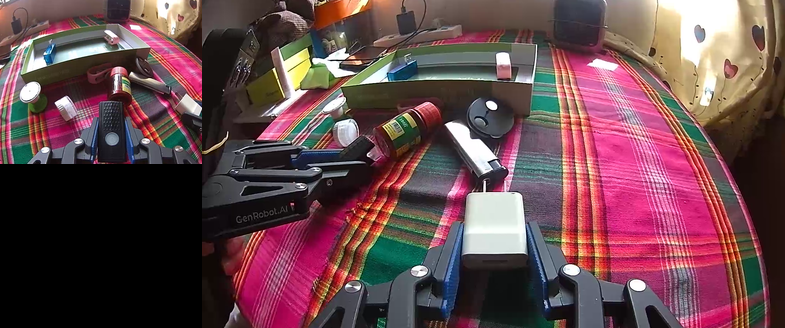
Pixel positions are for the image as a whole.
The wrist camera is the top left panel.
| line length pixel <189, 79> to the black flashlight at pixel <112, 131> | 8.6 inches |
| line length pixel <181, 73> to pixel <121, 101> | 6.9 inches |
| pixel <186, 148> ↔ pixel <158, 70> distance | 6.3 inches |
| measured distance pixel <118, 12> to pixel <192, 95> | 16.2 inches |
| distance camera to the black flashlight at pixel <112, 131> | 3.9 inches |
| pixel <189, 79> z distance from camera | 7.5 inches |
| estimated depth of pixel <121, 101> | 5.2 inches |
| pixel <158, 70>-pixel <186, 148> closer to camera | pixel <186, 148> |
